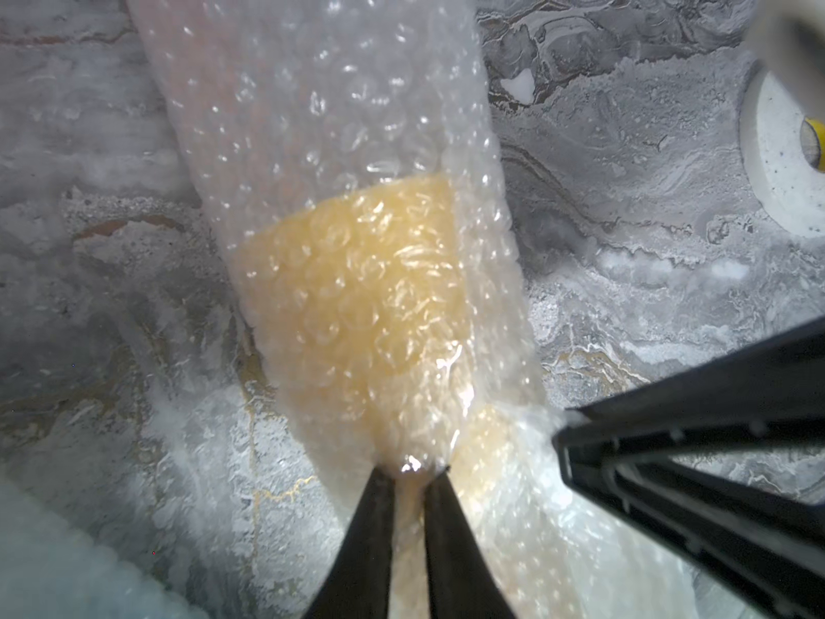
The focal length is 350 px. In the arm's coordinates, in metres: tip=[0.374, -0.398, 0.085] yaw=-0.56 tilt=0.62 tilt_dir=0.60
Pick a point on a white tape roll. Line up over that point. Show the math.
White tape roll: at (802, 176)
Spot straight below the gripper: (413, 492)
Gap right in the image: about 0.289 m
Gap up in the image: about 0.135 m
Image right, in the arm's axes = (cos(yaw), sin(yaw)) = (cos(-0.56), sin(-0.56)) = (0.847, -0.531)
Image up, in the arm's axes = (-sin(yaw), cos(yaw)) = (0.531, 0.847)
Move = gap right * image right + gap up * image up = 0.289 * (0.847, -0.531) + 0.135 * (0.531, 0.847) = (0.316, -0.039) m
Target = tip + move = (0.374, -0.398) + (0.316, -0.039) = (0.690, -0.437) m
Length of the move = sqrt(0.316^2 + (-0.039)^2) = 0.318 m
Already lined up (within 0.02 m)? 0.318 >= 0.02, so no
